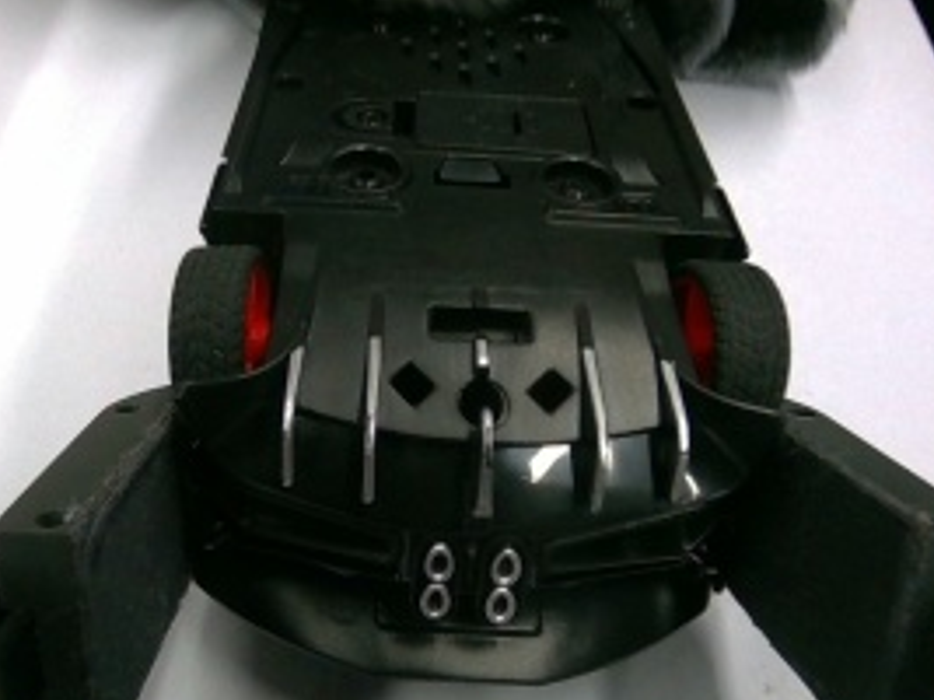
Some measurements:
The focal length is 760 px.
(1) Does the width of the black toy car at (480, 320) exceed 3.7 centimeters?
Solution: Yes.
(2) Who is nearer to the camera, the fuzzy grey cloth or the black toy car at (480, 320)?
Solution: The black toy car.
